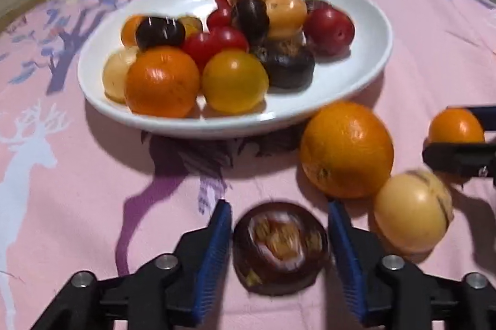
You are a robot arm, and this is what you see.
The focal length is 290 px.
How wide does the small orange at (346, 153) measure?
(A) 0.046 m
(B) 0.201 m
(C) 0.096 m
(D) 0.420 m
A
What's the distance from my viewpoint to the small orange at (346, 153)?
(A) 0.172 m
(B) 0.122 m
B
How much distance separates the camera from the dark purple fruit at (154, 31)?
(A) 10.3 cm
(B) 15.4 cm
B
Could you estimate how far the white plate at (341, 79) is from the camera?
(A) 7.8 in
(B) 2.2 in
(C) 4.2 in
A
